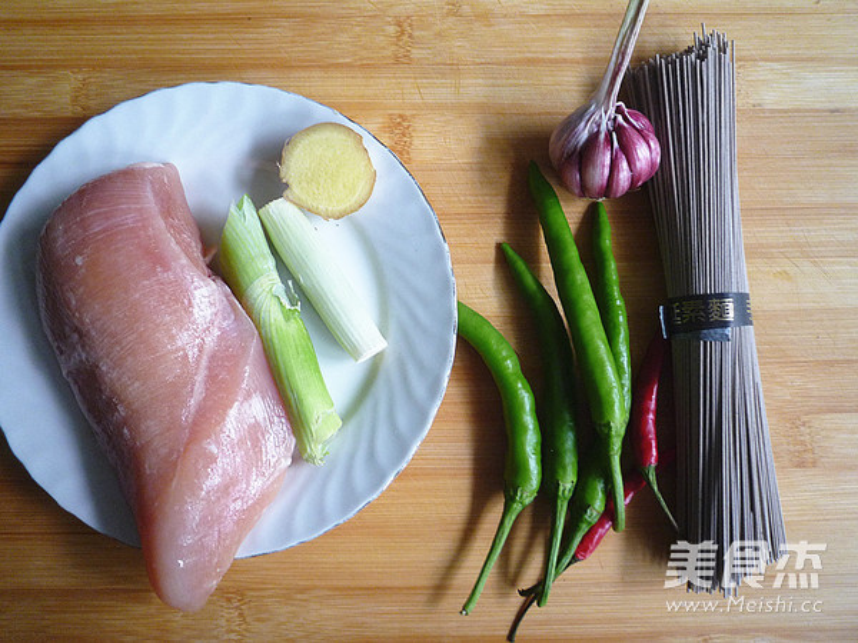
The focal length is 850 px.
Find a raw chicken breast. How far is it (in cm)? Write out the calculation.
Location: (162, 373)
Edges: (106, 176), (222, 575)
Size in pixels = sqrt((222 - 106)**2 + (575 - 176)**2) = 416 px
True size ~ 14.9 cm
Depth = focal length * true size / size in pixels = 850 * 14.9 / 416 = 30.4 cm
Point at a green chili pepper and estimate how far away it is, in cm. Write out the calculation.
Location: (585, 330)
Edges: (536, 165), (622, 527)
Size in pixels = sqrt((622 - 536)**2 + (527 - 165)**2) = 372 px
True size ~ 14.5 cm
Depth = focal length * true size / size in pixels = 850 * 14.5 / 372 = 33.1 cm
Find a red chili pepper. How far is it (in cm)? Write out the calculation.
Location: (648, 416)
Edges: (655, 333), (674, 527)
Size in pixels = sqrt((674 - 655)**2 + (527 - 333)**2) = 195 px
True size ~ 7.8 cm
Depth = focal length * true size / size in pixels = 850 * 7.8 / 195 = 34.0 cm
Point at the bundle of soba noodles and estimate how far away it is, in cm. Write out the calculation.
Location: (711, 319)
Edges: (694, 40), (732, 589)
Size in pixels = sqrt((732 - 694)**2 + (589 - 40)**2) = 550 px
True size ~ 21.5 cm
Depth = focal length * true size / size in pixels = 850 * 21.5 / 550 = 33.2 cm
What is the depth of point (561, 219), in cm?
34.0
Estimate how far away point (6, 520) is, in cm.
33.7
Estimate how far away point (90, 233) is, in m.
0.305
